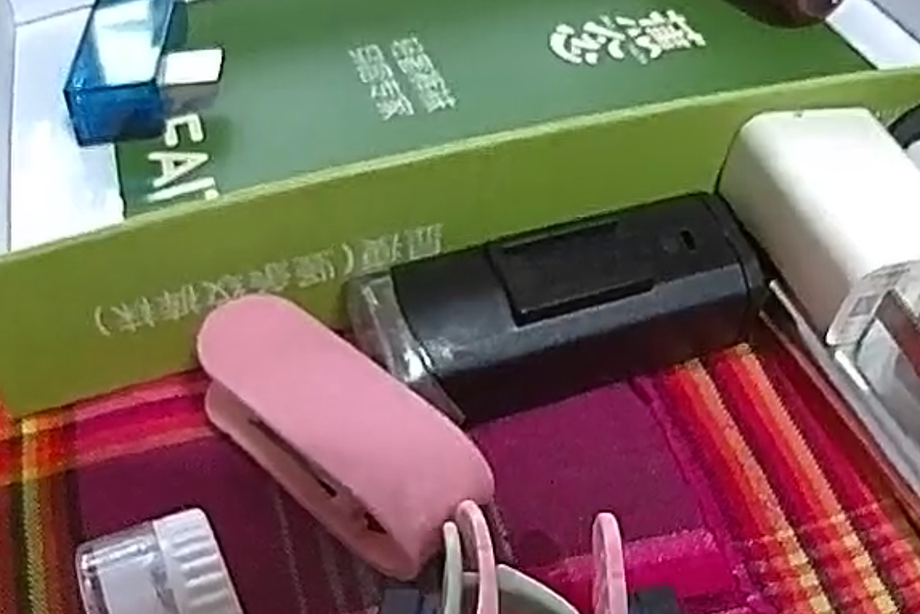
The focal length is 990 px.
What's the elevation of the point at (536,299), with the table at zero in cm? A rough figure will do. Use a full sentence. Relative to the table, the height of the point at (536,299) is 2 cm.
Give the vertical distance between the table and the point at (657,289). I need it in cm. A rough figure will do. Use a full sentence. Relative to the table, the height of the point at (657,289) is 2 cm.
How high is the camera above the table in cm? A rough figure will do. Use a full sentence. The camera is 13 cm above the table.
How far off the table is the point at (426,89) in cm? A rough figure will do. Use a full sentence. Relative to the table, the height of the point at (426,89) is 0 cm.
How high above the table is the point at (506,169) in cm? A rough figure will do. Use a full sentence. Measured up from the table, the point at (506,169) is at 3 cm.
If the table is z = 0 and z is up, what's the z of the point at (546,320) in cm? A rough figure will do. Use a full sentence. The point at (546,320) is 2 cm above the table.
